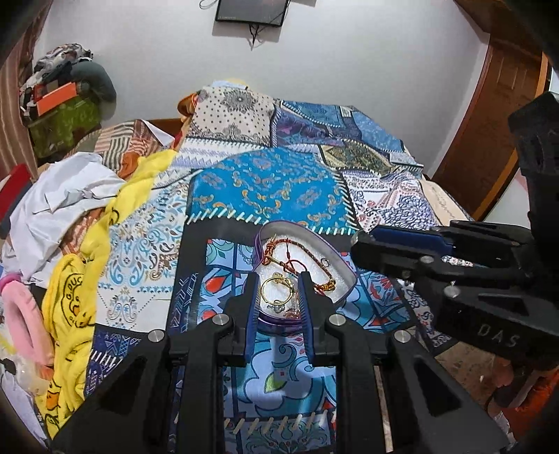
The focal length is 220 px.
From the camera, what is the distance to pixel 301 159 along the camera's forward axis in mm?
422

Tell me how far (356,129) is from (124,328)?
85.0 centimetres

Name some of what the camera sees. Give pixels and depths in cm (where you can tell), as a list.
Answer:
- pillow [234,115]: 50.7 cm
- wooden door [489,139]
- gold ring [275,291]
- red-and-gold necklace [297,260]
- yellow garment [73,297]
- heart-shaped jewelry box [344,270]: 19.1 cm

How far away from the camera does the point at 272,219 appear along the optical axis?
0.848 feet

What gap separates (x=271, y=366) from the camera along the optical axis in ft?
0.452

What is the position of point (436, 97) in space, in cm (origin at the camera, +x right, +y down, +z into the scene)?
(141.4, -115.7, 129.2)

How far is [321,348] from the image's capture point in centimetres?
6.8

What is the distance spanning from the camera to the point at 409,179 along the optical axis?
330mm

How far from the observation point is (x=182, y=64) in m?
0.979

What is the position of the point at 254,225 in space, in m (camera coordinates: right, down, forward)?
(-0.028, 0.000, 0.234)

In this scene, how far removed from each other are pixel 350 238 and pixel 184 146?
0.439 metres

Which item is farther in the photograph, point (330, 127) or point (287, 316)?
point (330, 127)

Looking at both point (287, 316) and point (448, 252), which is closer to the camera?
point (448, 252)

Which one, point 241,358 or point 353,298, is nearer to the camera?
point 241,358

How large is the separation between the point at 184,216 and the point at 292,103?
0.656 metres

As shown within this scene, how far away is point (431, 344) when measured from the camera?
124 millimetres

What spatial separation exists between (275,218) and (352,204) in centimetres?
12.5

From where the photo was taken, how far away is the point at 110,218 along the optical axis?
284mm
